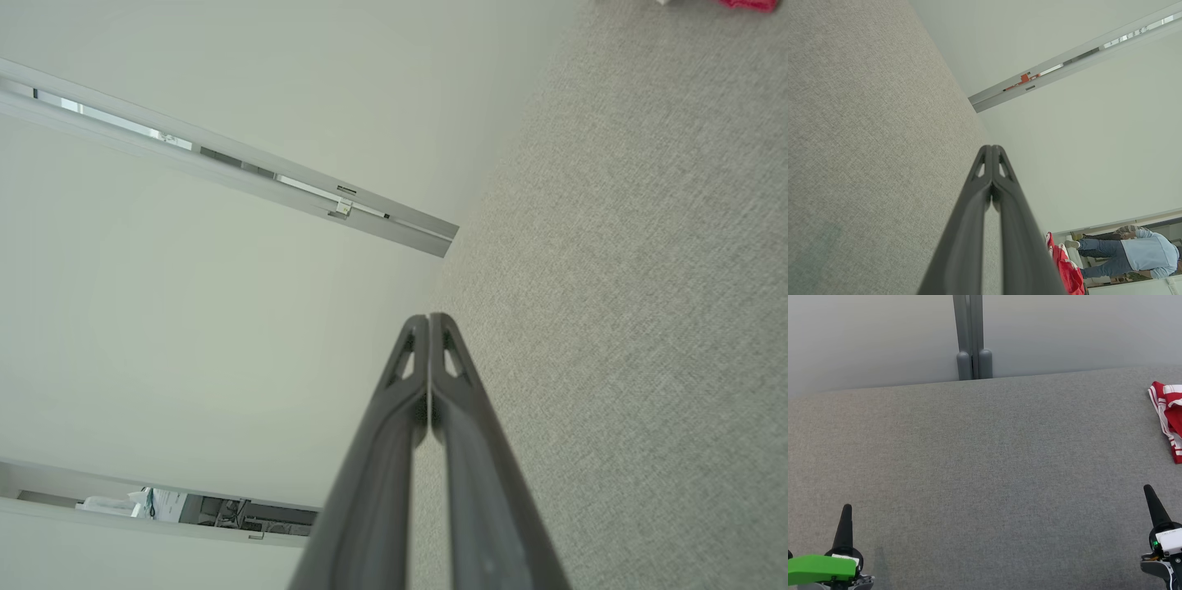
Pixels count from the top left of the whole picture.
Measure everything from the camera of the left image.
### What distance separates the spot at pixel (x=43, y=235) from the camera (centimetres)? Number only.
79.7

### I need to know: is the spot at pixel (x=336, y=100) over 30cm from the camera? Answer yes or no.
yes

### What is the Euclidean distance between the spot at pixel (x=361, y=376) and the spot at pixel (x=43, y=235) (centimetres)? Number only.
71.9

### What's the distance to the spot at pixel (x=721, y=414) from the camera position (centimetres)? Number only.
14.1

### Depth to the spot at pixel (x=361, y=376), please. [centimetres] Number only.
103.4

